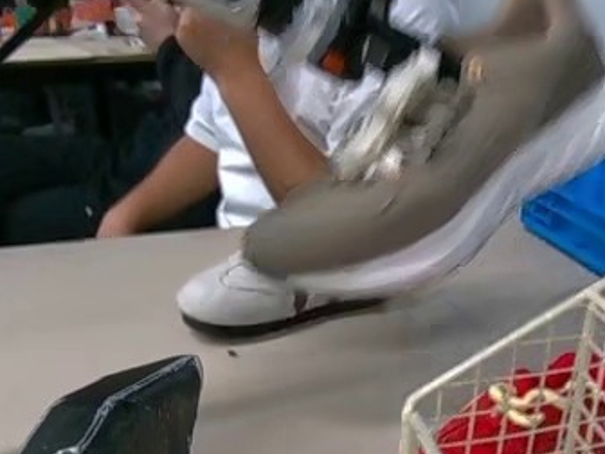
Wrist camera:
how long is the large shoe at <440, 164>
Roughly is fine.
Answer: 8 inches.
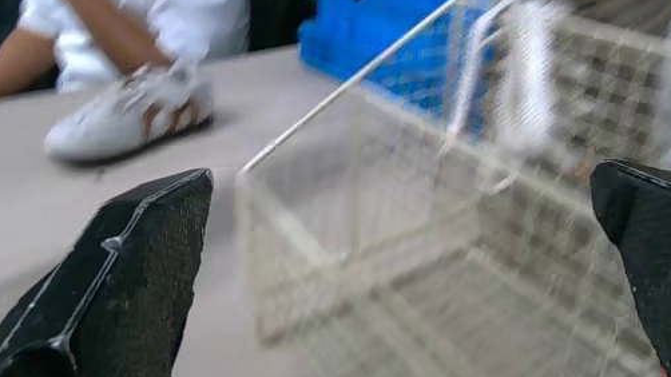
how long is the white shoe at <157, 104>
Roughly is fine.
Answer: 6 inches.
